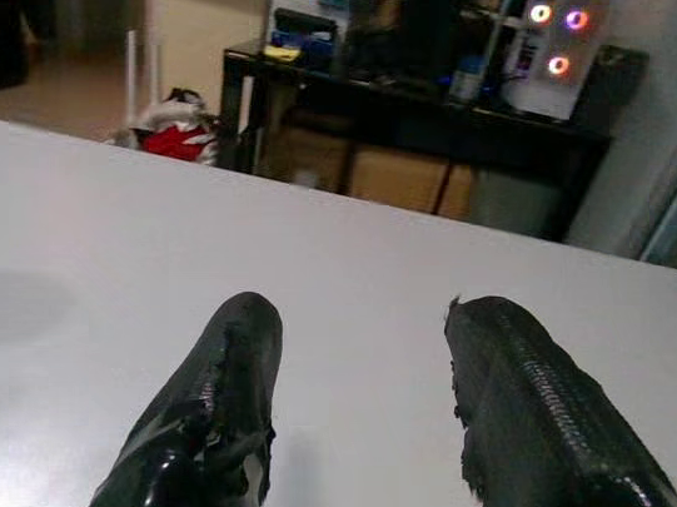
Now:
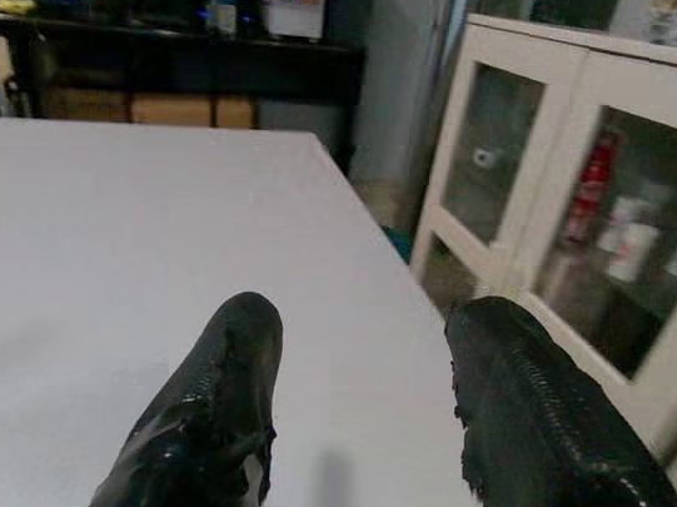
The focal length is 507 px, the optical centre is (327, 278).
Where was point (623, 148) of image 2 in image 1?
out of view
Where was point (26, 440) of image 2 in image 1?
out of view
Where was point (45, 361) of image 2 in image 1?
out of view
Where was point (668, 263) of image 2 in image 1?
out of view
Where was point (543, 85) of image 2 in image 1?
out of view
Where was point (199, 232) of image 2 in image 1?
out of view
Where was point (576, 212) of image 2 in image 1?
out of view
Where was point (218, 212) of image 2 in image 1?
[671, 429]
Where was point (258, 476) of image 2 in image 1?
on the gripper
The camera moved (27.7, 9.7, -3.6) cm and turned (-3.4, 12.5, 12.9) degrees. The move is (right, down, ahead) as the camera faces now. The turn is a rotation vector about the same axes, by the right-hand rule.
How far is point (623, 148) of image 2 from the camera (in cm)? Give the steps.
Same point in image 1: out of view, so can't triangulate
Estimated depth ≈ 71.4 cm
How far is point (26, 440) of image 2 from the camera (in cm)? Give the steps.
Same point in image 1: out of view, so can't triangulate
Estimated depth ≈ 22.2 cm
